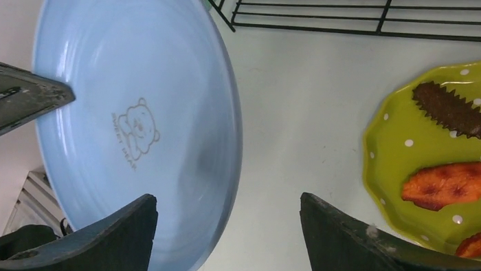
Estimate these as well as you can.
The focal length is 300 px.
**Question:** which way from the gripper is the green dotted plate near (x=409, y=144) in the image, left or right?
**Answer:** Right

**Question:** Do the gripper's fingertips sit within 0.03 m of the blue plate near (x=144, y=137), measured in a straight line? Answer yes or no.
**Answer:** No

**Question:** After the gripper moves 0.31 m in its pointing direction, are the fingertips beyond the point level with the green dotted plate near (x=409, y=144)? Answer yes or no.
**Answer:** Yes

